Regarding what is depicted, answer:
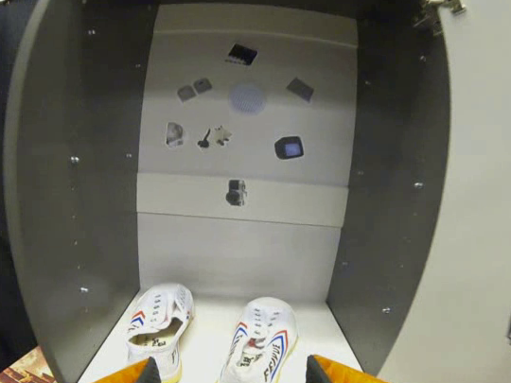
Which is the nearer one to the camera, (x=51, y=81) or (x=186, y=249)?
(x=51, y=81)

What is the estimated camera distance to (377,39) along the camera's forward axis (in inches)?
15.61

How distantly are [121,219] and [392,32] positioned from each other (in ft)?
1.626

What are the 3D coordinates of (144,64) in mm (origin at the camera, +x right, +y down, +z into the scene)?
(-178, -252, 456)

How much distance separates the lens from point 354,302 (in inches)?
16.21

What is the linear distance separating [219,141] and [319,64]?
23.6cm

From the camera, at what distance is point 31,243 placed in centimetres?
21.4

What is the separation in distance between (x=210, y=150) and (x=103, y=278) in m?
0.279

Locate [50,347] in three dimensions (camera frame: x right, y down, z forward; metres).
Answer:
(-0.205, 0.170, 0.220)

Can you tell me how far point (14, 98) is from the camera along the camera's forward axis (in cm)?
18.0

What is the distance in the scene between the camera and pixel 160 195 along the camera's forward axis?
49.7cm

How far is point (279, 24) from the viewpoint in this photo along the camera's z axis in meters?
0.482

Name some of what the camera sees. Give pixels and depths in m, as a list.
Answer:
- open shoe cabinet (77,167): 0.299 m

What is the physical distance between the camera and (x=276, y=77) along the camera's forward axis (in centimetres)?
49.3

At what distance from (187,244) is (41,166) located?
32.0 cm

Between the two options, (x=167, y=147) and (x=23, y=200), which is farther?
(x=167, y=147)

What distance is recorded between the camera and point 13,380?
353 millimetres

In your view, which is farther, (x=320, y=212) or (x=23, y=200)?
(x=320, y=212)
